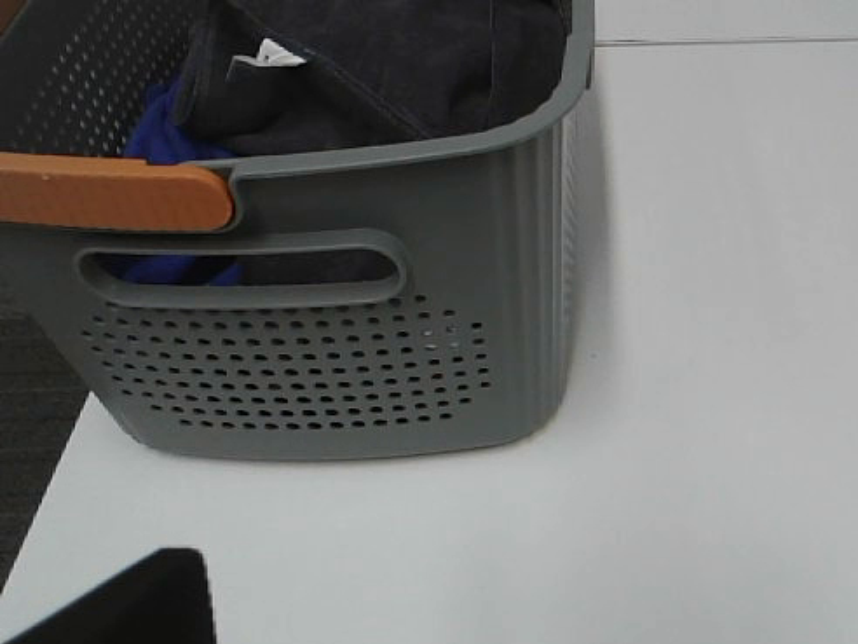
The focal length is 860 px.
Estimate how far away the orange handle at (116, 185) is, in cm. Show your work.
Actual size ≈ 2.6 cm
Opposite edges: (115, 231), (117, 157)
Apparent size = √((117 − 115)² + (231 − 157)²) = 74 px
Distance = focal length × actual size / apparent size = 860 × 2.6 / 74 = 30.2 cm
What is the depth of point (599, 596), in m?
0.388
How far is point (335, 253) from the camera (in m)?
0.335
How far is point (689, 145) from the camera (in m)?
0.607
